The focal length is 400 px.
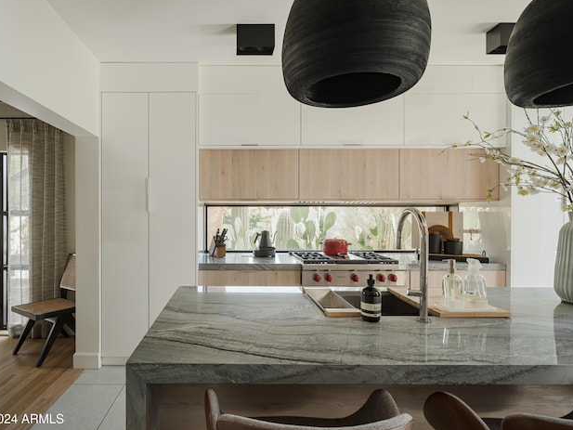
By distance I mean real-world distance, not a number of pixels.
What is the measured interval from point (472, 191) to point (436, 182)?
1.07 ft

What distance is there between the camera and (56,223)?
416cm

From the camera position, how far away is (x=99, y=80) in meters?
3.33

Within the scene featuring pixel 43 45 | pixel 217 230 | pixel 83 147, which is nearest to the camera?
pixel 43 45

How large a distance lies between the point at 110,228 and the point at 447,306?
9.01 ft

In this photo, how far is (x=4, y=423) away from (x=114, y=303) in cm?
107

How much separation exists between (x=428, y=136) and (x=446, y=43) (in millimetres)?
778

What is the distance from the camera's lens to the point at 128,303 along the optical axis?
3330 mm

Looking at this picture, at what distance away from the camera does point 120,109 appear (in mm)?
3341

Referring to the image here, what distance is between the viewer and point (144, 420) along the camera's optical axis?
42.7 inches

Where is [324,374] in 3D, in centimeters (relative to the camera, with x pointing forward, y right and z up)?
(106, 10, -43)

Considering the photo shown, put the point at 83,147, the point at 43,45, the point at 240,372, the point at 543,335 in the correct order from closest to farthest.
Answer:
the point at 240,372 → the point at 543,335 → the point at 43,45 → the point at 83,147

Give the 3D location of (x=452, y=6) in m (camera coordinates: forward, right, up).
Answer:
(2.51, 1.05, 1.31)

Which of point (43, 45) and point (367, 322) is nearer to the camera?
point (367, 322)

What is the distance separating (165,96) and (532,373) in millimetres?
3185

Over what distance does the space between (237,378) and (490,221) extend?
3289mm

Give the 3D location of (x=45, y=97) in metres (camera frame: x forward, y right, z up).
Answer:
(2.38, -1.45, 0.70)

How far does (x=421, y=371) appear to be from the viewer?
1061 mm

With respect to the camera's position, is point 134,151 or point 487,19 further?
point 134,151

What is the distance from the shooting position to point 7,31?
1.99 m

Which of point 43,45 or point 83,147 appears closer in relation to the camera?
point 43,45

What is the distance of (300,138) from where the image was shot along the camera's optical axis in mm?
3485

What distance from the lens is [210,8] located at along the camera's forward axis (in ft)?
8.32
